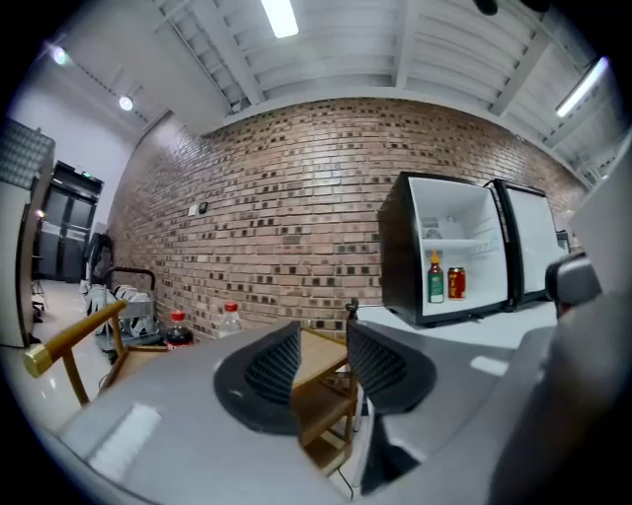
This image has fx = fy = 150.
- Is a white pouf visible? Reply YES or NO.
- NO.
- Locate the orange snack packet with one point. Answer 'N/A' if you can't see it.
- N/A
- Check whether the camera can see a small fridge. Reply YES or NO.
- YES.
